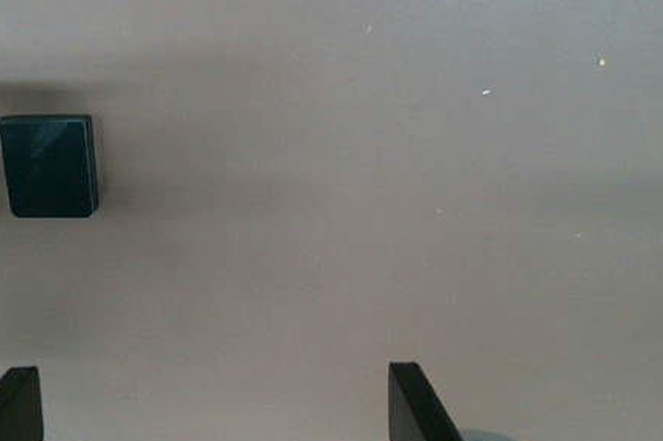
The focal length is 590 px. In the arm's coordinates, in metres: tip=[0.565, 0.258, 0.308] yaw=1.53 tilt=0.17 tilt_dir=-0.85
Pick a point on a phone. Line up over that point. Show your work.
Phone: at (48, 150)
Spot straight below the gripper: (285, 145)
Offset right in the image ≈ -0.186 m
Offset up in the image ≈ -0.003 m
Image right, in the arm's axes = (cos(yaw), sin(yaw)) = (cos(1.53), sin(1.53)) = (0.041, 0.999)
Image up, in the arm's axes = (-sin(yaw), cos(yaw)) = (-0.999, 0.041)
Move = offset right × image right + offset up × image up = -0.186 × (0.041, 0.999) + (-0.003) × (-0.999, 0.041) = (-0.005, -0.186) m
New position = tip + move = (0.565, 0.258) + (-0.005, -0.186) = (0.560, 0.072) m
Distance to move = √((-0.005)² + (-0.186)²) = 0.186 m
Lined up before moving (within 0.02 m)? 0.186 ≥ 0.02, so no
